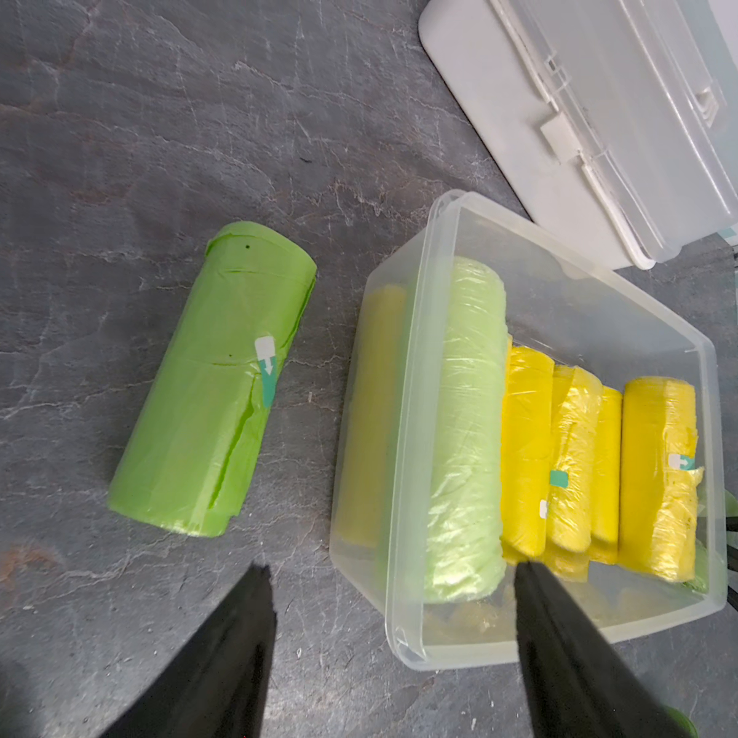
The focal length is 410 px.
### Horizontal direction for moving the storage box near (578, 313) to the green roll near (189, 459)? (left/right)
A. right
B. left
B.

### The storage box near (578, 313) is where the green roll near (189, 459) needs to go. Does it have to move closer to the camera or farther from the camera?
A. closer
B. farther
B.

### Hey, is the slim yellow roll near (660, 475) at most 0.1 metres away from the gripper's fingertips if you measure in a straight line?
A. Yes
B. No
B.

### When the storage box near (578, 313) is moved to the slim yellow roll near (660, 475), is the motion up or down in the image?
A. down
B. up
A.

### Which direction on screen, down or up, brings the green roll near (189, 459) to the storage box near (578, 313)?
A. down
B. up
B.

